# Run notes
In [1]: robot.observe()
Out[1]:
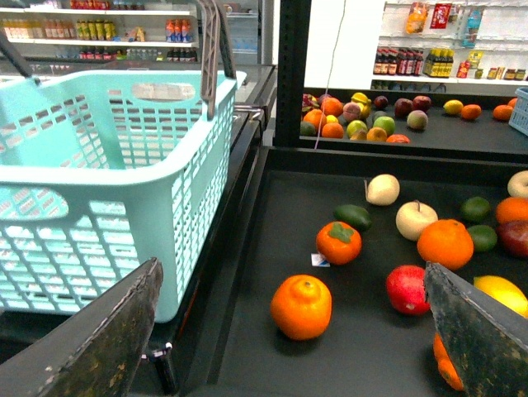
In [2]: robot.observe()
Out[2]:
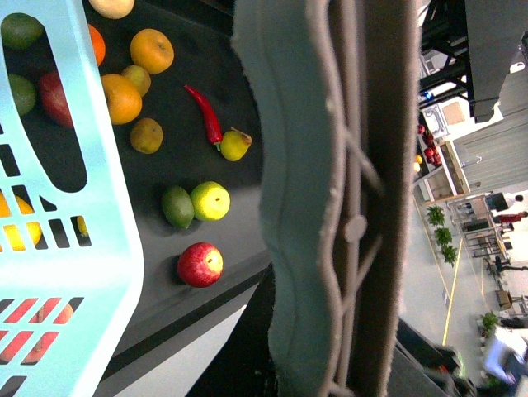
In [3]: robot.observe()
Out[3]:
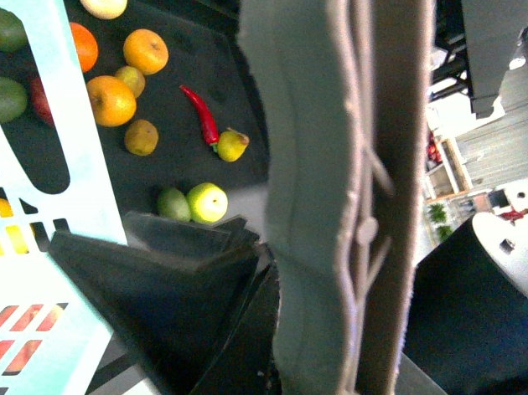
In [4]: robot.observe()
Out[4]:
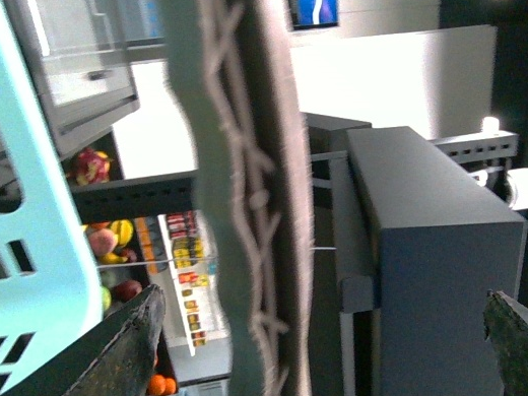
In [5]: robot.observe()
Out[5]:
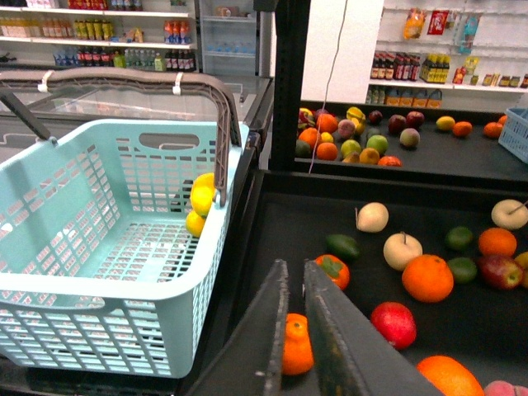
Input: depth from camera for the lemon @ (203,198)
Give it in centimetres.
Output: 50.5 centimetres
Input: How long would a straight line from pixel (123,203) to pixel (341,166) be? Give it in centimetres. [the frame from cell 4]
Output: 34.8 centimetres
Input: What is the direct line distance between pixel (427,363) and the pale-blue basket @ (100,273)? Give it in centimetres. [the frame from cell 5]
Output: 52.1 centimetres
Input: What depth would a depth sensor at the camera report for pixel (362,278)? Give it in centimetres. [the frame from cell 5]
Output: 72.4 centimetres
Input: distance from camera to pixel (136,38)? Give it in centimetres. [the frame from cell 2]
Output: 61.5 centimetres
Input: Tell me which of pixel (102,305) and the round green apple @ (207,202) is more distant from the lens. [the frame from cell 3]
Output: the round green apple @ (207,202)
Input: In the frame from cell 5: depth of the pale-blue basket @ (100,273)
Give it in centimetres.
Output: 50.6 centimetres
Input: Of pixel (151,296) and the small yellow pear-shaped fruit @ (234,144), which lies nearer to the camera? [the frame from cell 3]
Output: pixel (151,296)
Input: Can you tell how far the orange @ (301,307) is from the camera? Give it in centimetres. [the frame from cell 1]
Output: 47.1 centimetres
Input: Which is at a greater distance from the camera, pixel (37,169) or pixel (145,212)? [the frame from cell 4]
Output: pixel (145,212)
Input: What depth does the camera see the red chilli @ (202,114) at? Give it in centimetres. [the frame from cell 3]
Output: 74.0 centimetres
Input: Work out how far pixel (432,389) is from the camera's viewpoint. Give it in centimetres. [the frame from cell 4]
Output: 31.2 centimetres
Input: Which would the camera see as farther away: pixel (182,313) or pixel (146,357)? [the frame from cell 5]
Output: pixel (146,357)
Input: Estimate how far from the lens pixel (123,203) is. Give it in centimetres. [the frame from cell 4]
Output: 65.7 centimetres
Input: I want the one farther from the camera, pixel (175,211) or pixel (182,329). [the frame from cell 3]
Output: pixel (175,211)
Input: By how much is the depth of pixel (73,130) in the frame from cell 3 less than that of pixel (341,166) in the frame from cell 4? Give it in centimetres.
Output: 38.6 centimetres
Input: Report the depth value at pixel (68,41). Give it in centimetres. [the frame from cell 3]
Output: 18.6 centimetres
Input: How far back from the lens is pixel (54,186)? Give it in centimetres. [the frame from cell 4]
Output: 23.9 centimetres
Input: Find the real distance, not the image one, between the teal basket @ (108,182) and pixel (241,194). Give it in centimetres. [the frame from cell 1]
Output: 46.0 centimetres
